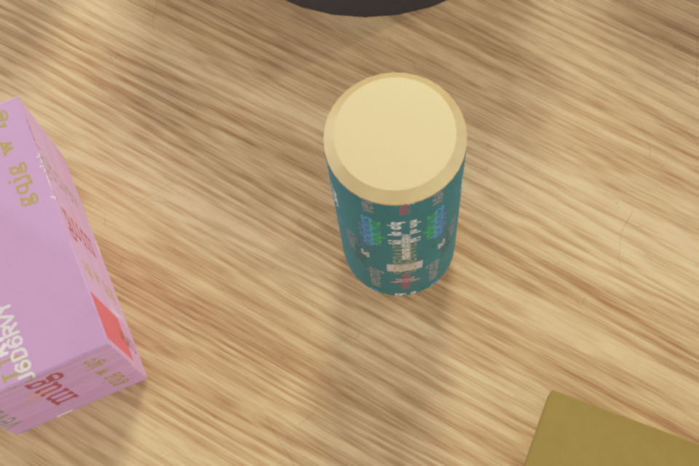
Query: Compared with the can seen at (396, 180), is the point at (148, 110) closer to the camera? (Y/N)
Result: N
Query: Tell me the distance between the camera and the point at (400, 250). Reply in plain English.
Result: It's roughly 18.1 inches from the lens.
Query: Please verify whether the lens is less than 10 inches from the point at (59, 268). (Y/N)
Result: N
Query: Which is the more distant of the point at (416, 124) and the point at (27, 191)? Reply in plain English.
Result: The point at (27, 191) is the more distant one.
Query: What distance separates the point at (73, 170) from the camera? Reply in plain English.
Result: It's roughly 22.1 inches from the lens.
Query: How far is the point at (478, 389) from me, looking through this camera? Reply in plain English.
Result: Maybe 20.4 inches.
